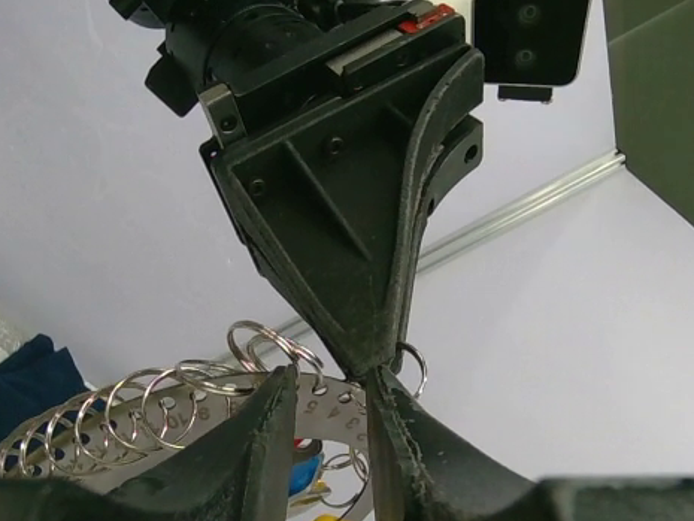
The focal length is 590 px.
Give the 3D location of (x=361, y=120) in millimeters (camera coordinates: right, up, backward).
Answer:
(5, 47, -201)

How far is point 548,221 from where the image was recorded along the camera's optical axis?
1.01 metres

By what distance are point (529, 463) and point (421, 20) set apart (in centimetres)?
68.6

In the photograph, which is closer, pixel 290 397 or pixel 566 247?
pixel 290 397

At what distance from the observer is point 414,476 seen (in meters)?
0.08

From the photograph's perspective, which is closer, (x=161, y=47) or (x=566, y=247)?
(x=161, y=47)

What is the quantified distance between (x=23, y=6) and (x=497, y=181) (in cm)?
71.2

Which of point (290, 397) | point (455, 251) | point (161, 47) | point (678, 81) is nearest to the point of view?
point (290, 397)

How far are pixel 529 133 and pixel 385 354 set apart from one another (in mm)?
873

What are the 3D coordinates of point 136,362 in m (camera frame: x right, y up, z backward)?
(-0.358, -0.173, -0.975)

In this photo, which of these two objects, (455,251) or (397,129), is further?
(455,251)

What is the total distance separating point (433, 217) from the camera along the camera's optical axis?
1.00 metres

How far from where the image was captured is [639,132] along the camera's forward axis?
163.4 cm

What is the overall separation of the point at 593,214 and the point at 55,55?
2.699 feet

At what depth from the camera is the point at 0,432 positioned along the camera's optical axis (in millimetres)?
609

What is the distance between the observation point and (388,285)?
169 mm

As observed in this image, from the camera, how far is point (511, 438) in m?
0.79

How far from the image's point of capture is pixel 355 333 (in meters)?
0.16

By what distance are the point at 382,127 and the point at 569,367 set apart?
28.33 inches

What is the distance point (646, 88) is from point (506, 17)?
5.051 feet

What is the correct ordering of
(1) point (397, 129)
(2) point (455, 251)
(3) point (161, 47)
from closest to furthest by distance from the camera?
(1) point (397, 129) < (3) point (161, 47) < (2) point (455, 251)

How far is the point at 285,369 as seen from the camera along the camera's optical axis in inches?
5.48

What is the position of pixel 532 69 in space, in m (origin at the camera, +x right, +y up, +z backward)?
(0.074, 0.076, -0.239)
